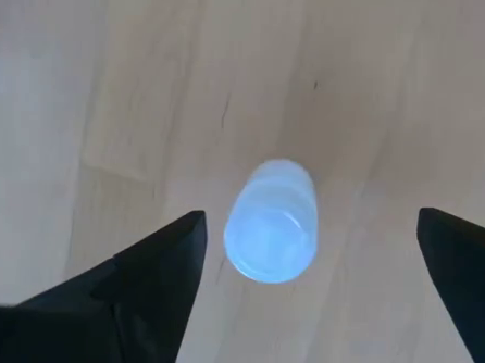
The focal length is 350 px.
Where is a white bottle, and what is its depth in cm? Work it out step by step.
Location: (271, 234)
Edge pixels: (227, 221), (316, 221)
Span in the image = 316 - 227 = 89 px
True span ~ 3.0 cm
Depth = focal length * true span / span in the image = 350 * 3.0 / 89 = 11.8 cm
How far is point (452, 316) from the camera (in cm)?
9.0
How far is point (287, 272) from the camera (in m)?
0.115
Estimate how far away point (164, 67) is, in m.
0.165
